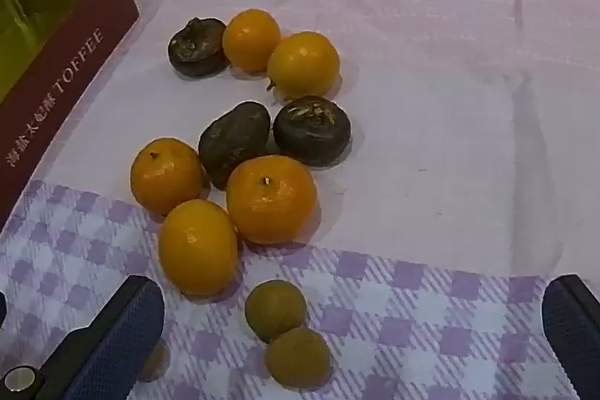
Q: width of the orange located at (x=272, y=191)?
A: Roughly 1.5 inches.
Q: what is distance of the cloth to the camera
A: Roughly 9.6 inches.
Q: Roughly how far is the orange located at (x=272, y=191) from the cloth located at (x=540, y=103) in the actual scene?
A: Roughly 6.1 inches.
